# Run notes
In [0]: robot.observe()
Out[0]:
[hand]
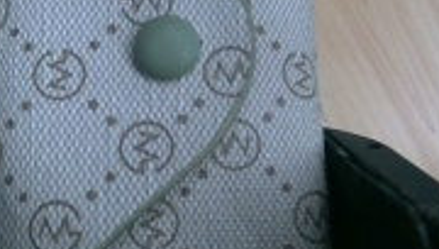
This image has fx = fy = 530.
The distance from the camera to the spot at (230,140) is 8.7 centimetres.
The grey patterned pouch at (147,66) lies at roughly 8.3 centimetres from the camera.
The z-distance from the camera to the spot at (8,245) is 7.8 centimetres.
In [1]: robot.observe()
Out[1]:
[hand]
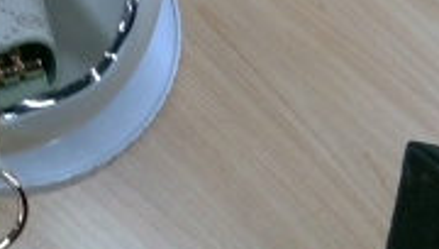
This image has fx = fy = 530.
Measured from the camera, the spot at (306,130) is 28.9 centimetres away.
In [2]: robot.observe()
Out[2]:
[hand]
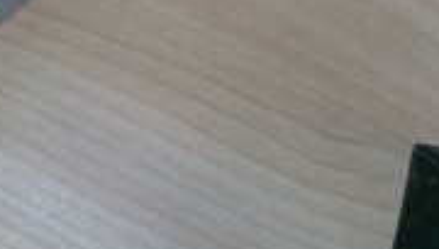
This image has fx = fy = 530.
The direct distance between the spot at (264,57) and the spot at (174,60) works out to 3.1 centimetres.
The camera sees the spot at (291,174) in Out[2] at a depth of 17.0 centimetres.
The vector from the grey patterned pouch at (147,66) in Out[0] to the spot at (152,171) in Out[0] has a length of 1.7 centimetres.
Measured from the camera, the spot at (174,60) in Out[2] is 18.1 centimetres away.
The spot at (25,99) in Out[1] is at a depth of 15.0 centimetres.
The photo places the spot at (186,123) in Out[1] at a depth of 26.5 centimetres.
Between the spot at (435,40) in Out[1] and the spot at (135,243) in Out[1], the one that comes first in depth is the spot at (135,243) in Out[1].
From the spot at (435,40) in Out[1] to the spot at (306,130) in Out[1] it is 10.8 centimetres.
